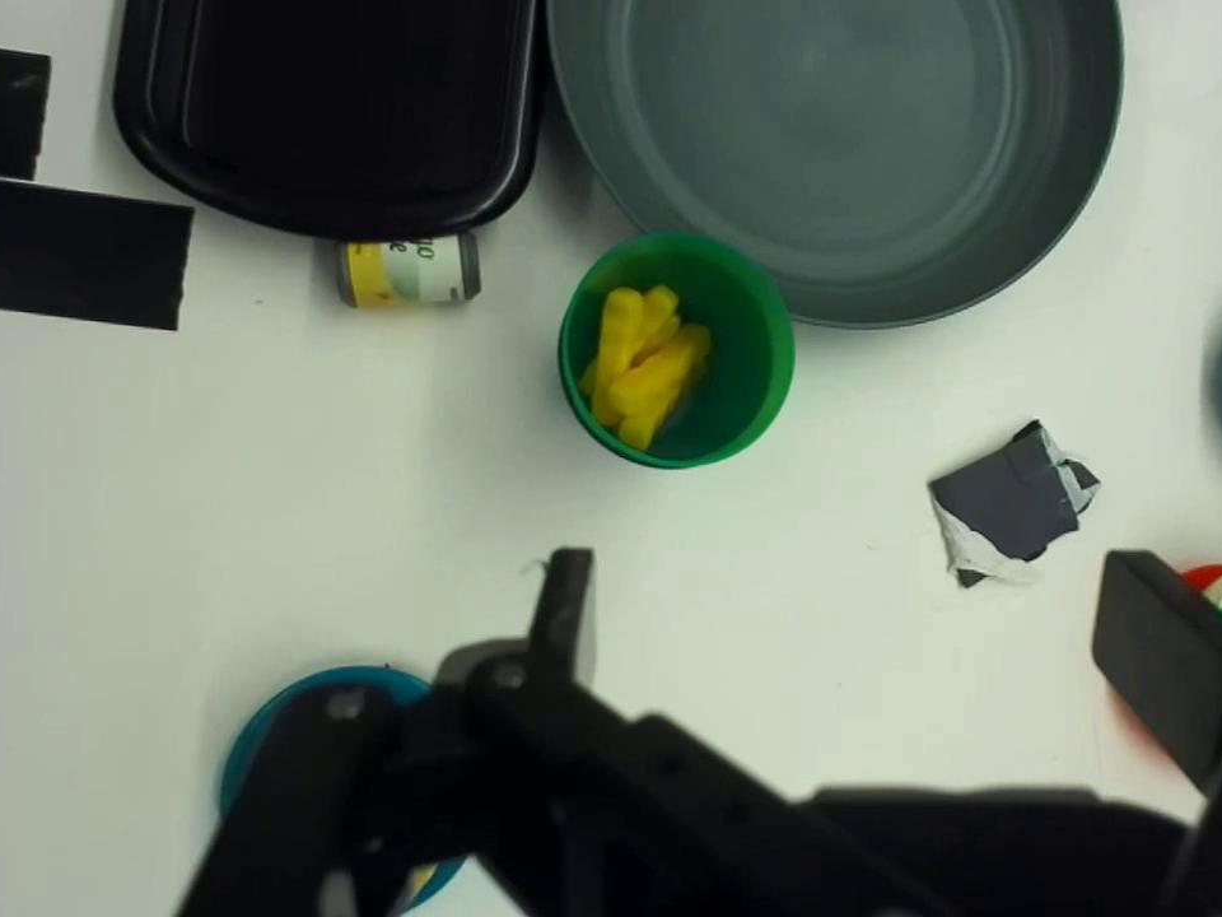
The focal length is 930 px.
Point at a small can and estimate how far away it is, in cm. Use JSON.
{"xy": [409, 271], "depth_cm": 35.7}
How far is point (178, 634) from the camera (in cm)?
36.0
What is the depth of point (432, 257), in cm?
35.7
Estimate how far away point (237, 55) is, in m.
0.369
